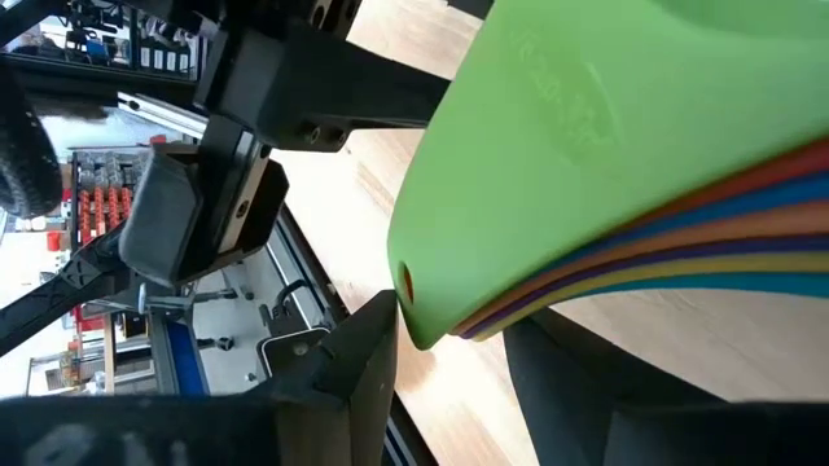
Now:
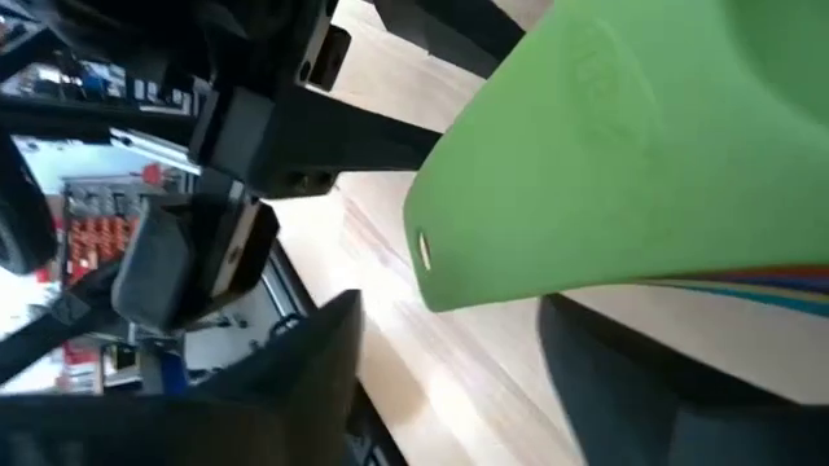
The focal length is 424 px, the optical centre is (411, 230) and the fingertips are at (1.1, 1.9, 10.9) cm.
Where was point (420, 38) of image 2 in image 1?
out of view
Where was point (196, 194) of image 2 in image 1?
[203, 146]
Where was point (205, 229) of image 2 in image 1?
[213, 181]
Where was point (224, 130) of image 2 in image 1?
[233, 74]
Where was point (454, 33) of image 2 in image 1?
out of view
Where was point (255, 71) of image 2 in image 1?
[264, 9]
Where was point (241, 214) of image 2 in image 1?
[250, 168]
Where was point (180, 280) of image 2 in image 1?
[188, 231]
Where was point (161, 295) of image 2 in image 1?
[168, 246]
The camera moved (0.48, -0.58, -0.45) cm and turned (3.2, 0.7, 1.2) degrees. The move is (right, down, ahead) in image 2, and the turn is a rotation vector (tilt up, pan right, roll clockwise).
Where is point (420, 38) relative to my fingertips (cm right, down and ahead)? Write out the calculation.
Same point in image 1: out of view, so can't triangulate
Depth ≈ 12.6 cm
Right of the camera = (x - centre x) × depth / focal length = (420 - 411) × 12.6 / 424 = 0.3 cm
Down from the camera = (y - centre y) × depth / focal length = (38 - 230) × 12.6 / 424 = -5.7 cm
Offset = (right, down, depth) - fingertips = (0.3, -5.7, 12.6) - (1.1, 1.9, 10.9) = (-0.8, -7.6, 1.7) cm
Between the fingers? no
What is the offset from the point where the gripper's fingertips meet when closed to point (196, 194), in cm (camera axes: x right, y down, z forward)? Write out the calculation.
Same point in image 1: (203, 146)
Lens distortion: small
Corrected for the turn = (203, 146) rotated by (-3.2, -0.7, -1.2) degrees = (197, 174)
Disparity in y = 174 - 194 = -20 px
Pixels from centre = 174 - 230 = -56 px
Depth = (focal length × move down - pixels from centre × move ahead) / disparity = (424 × (-0.58) - (-56) × (-0.45)) / (-20) = (-245.92 - 25.2) / (-20) = -271.12 / (-20) = 13.6 cm
Right of the camera = (x - centre x) × depth / focal length = (196 - 411) × 13.6 / 424 = -6.9 cm
Down from the camera = (y - centre y) × depth / focal length = (194 - 230) × 13.6 / 424 = -1.2 cm
Offset = (right, down, depth) - fingertips = (-6.9, -1.2, 13.6) - (1.1, 1.9, 10.9) = (-8.0, -3.1, 2.7) cm
Between the fingers? no
